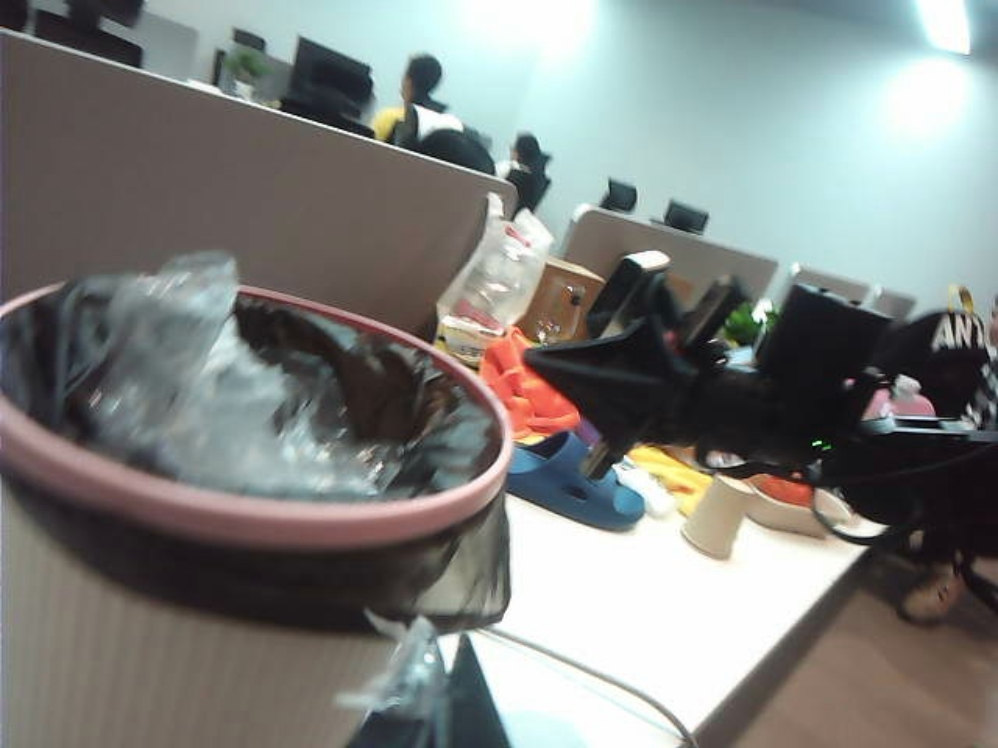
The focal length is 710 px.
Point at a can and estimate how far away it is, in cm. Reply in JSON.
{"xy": [158, 672], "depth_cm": 27.1}
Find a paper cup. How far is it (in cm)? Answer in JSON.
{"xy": [718, 516], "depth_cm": 97.7}
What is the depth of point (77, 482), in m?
0.245
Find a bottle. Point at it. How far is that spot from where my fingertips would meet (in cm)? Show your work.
Where the fingertips would meet: pixel (443, 659), depth ≈ 9.5 cm
Bottle: pixel (491, 287), depth ≈ 114.3 cm
Forward = object depth − fingertip depth = 114.3 − 9.5 = 104.8 cm
Right of the fingertips ≈ -2.4 cm
Down from the fingertips ≈ -18.2 cm
Total distance = √(forward² + right² + down²) = √(104.8² + (-2.4)² + (-18.2)²) = 106.4 cm
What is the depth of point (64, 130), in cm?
68.7
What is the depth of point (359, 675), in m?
0.302
